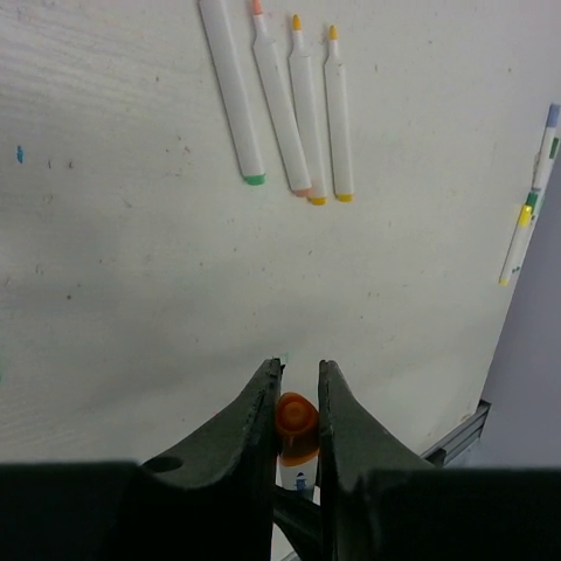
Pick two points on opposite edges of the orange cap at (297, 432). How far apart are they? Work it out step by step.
Actual size ~ 2.0 cm
Opposite edges: (297, 394), (297, 463)
Apparent size = 463 - 394 = 69 px
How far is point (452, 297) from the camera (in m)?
0.565
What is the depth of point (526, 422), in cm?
82.0
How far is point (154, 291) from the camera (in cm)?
23.7
